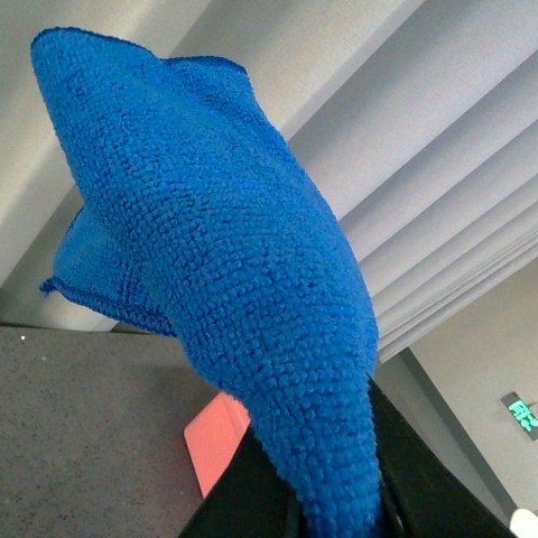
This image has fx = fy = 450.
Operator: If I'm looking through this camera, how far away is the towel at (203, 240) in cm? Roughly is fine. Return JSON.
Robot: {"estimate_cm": 8}
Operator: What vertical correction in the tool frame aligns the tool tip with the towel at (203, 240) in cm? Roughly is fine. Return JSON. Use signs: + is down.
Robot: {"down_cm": -3}
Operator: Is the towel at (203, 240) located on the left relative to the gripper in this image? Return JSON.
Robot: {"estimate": true}
